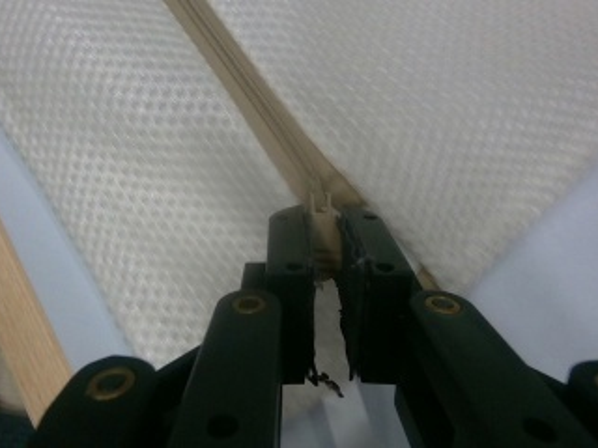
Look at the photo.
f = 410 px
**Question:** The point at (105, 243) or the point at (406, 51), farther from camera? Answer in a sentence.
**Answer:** That would be the point at (406, 51).

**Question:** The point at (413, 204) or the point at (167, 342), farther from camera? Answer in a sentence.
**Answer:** That would be the point at (413, 204).

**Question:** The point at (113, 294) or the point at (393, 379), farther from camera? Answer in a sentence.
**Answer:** That would be the point at (113, 294).

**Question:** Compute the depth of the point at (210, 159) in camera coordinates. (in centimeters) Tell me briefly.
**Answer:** Roughly 13.1 centimetres.

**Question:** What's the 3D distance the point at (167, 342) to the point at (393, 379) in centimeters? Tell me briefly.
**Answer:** Somewhere around 6.1 centimetres.

